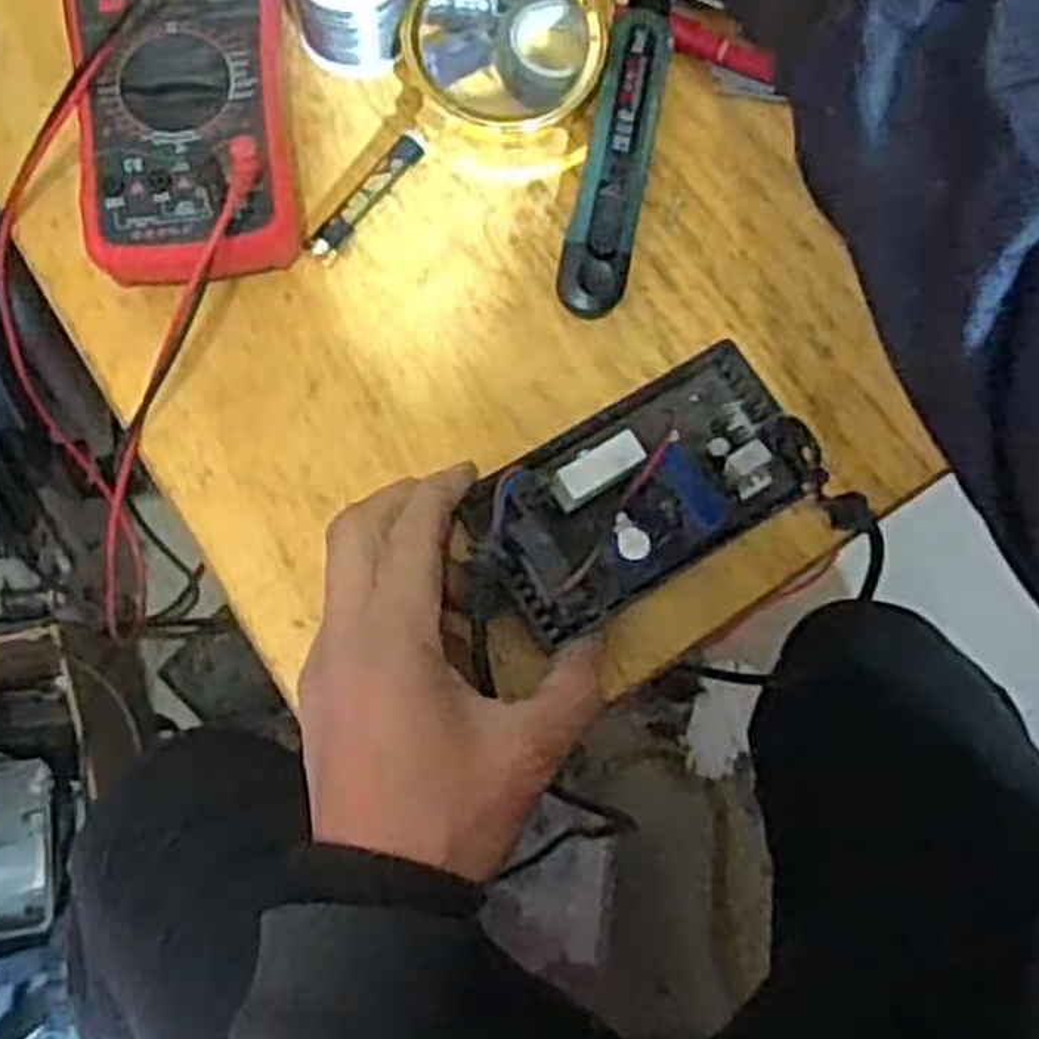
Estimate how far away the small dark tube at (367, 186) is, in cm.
49.1
